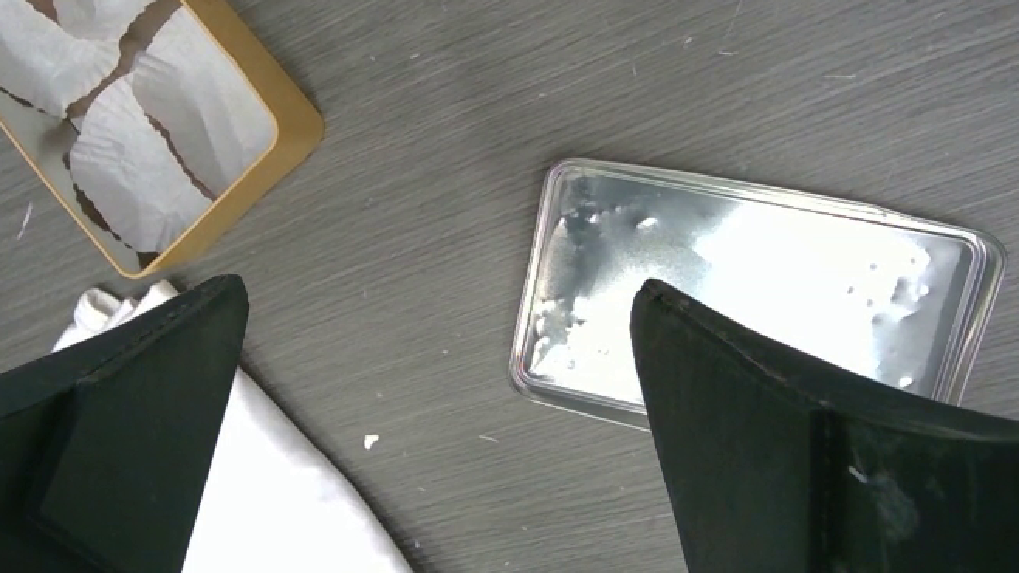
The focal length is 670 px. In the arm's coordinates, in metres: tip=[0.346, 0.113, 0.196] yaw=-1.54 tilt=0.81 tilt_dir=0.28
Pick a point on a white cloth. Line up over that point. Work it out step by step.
White cloth: pixel (287, 521)
Going straight down, the gripper lands at: (529, 214)
Error right in the picture ≈ -0.126 m
Error up in the picture ≈ -0.167 m
Picture right, in the arm's axes = (cos(yaw), sin(yaw)) = (cos(-1.54), sin(-1.54)) = (0.031, -1.000)
Picture up, in the arm's axes = (-sin(yaw), cos(yaw)) = (1.000, 0.031)
Move = error right * picture right + error up * picture up = -0.126 * (0.031, -1.000) + (-0.167) * (1.000, 0.031) = (-0.171, 0.121) m
Target = tip + move = (0.346, 0.113) + (-0.171, 0.121) = (0.175, 0.234) m
Length of the move = sqrt((-0.171)^2 + 0.121^2) = 0.209 m
Lined up already (within 0.02 m)? 0.209 >= 0.02, so no
